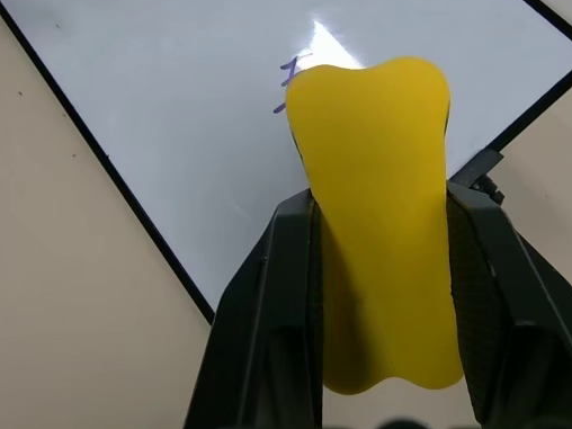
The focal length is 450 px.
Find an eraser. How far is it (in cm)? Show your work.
Position in the image: (377, 220)
Endpoints: (366, 68), (385, 378)
Size in the image = √((385 - 366)² + (378 - 68)²) = 311 px
True size ≈ 6.3 cm
Distance = focal length · true size / size in the image = 450 · 6.3 / 311 = 9.1 cm
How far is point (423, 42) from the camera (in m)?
0.200
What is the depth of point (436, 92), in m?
0.092
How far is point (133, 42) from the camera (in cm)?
22.7
